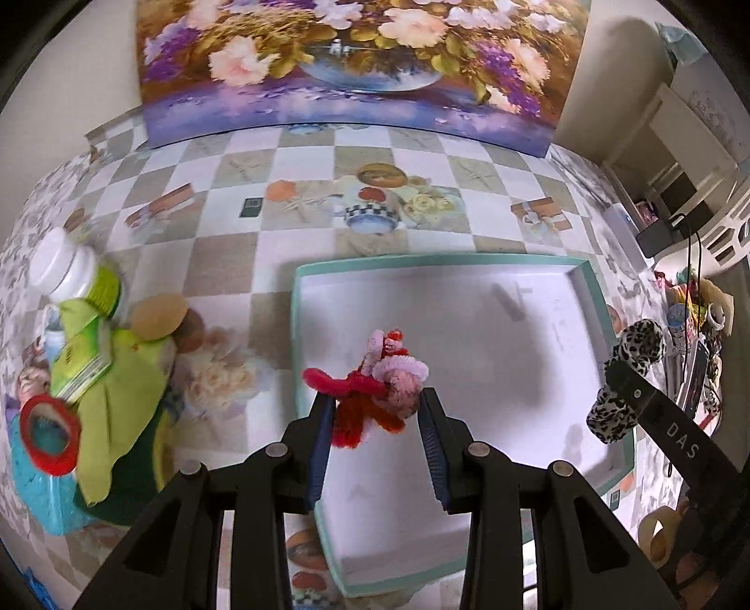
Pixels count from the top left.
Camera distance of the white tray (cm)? The depth is 22.3 cm.
